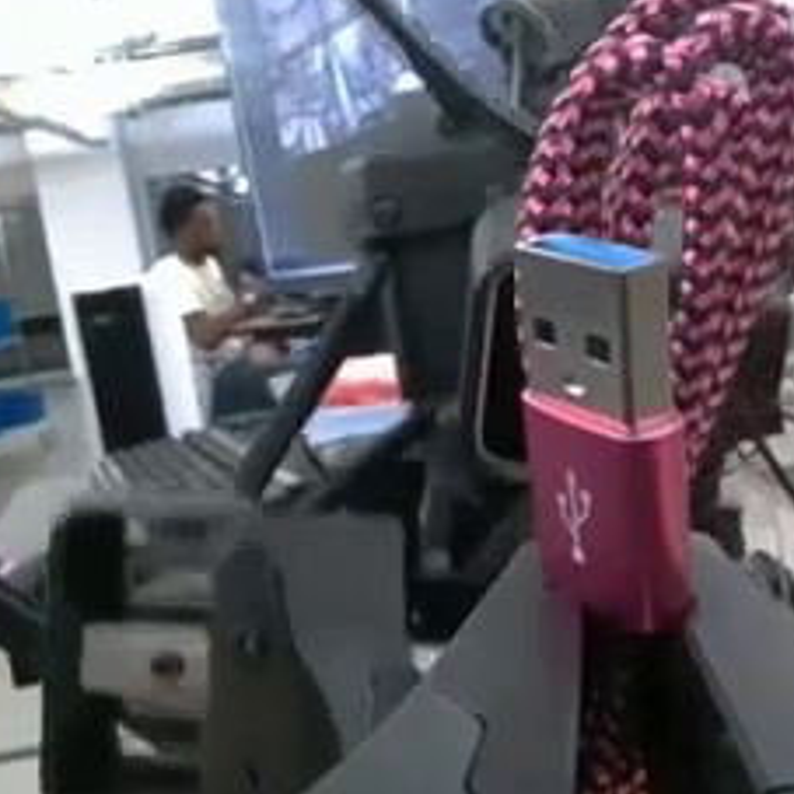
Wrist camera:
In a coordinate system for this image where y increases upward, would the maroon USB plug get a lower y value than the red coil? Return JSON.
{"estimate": "yes"}
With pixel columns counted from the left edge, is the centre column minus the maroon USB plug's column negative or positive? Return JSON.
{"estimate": "negative"}
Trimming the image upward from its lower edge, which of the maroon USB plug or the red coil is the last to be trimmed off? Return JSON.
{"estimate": "the red coil"}
